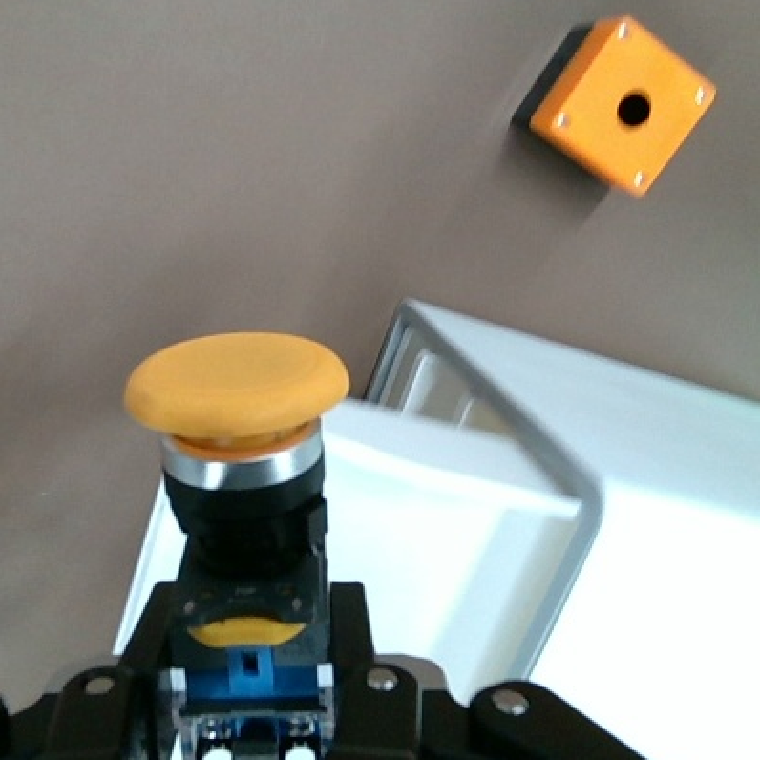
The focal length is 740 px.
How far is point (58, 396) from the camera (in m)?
0.522
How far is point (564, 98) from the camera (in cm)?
43.4
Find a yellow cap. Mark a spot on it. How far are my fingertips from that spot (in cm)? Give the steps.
Where the fingertips would meet: pixel (257, 621), depth ≈ 16.4 cm
Yellow cap: pixel (228, 386), depth ≈ 12.6 cm
Forward = object depth − fingertip depth = 12.6 − 16.4 = -3.8 cm
Right of the fingertips ≈ -0.2 cm
Down from the fingertips ≈ -5.4 cm
Distance = √(forward² + right² + down²) = √((-3.8)² + (-0.2)² + (-5.4)²) = 6.6 cm
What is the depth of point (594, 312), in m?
0.545
